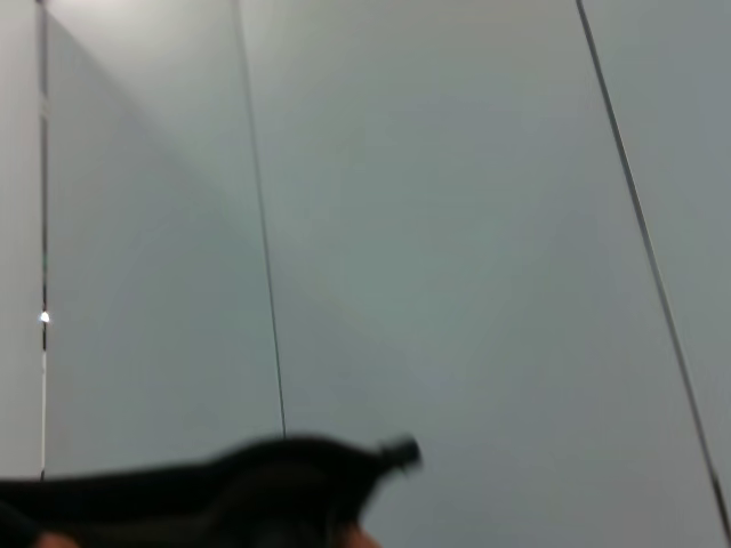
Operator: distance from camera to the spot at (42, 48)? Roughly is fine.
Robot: 95 cm
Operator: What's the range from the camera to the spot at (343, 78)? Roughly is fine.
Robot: 70 cm
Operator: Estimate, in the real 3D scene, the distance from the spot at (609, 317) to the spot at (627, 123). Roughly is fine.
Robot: 15 cm
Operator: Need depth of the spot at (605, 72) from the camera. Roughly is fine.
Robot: 55 cm
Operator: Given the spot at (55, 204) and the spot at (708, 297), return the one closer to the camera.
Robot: the spot at (708, 297)
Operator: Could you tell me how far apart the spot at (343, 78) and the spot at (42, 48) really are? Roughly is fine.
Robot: 50 cm
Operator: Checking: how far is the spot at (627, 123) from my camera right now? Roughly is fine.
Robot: 53 cm
